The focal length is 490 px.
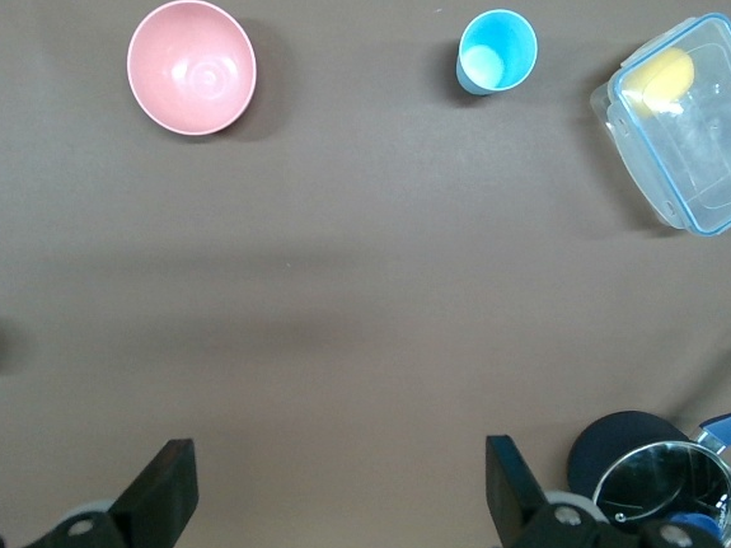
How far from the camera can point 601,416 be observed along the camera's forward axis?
0.616 m

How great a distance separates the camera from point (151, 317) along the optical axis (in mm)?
606

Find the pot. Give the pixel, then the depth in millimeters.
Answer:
[657,483], 599 millimeters

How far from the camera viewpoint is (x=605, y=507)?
60.6cm

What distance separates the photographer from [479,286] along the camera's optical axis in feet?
1.932

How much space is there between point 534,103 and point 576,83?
0.052 metres

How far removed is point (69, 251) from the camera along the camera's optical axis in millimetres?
594

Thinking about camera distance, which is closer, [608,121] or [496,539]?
[608,121]

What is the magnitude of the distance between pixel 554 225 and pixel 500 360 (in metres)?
0.176

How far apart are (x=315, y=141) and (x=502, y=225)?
0.783 feet

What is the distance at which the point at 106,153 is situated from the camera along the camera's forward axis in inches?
22.52

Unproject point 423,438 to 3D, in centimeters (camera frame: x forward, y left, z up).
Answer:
(62.6, -7.4, -20.8)

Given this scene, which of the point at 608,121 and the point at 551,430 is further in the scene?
the point at 551,430

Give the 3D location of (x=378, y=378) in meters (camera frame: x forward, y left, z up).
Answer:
(0.613, -0.016, -0.129)

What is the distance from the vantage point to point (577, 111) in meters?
0.551

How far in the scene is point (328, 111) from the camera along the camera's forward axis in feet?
1.829

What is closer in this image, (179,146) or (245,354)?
(179,146)

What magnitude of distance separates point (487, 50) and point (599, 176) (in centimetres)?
19.4
